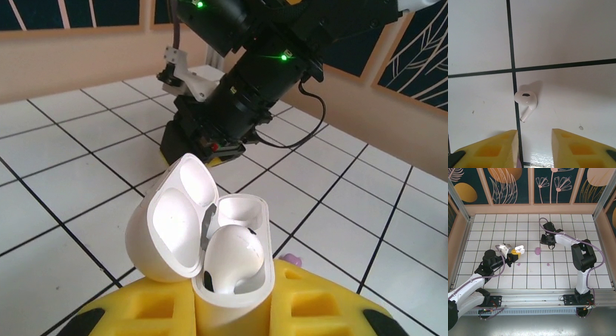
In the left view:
(1) Which one is deeper in the image, pixel [52, 257] or pixel [119, 310]?
(a) pixel [119, 310]
(b) pixel [52, 257]
Solution: b
(2) Quick sanity check: the white charging case at [177, 230] more than 4 inches out from the camera?
(a) Yes
(b) No
Solution: b
(3) the depth at pixel [329, 149]?
(a) 23.7 inches
(b) 13.2 inches
(c) 7.4 inches
Solution: a
(4) How far does pixel [162, 38] lie from the point of view of this shot?
(a) 28.0 inches
(b) 19.8 inches
Solution: a
(5) is pixel [73, 280] nearer to camera compared to pixel [120, 199]
(a) No
(b) Yes
Solution: b
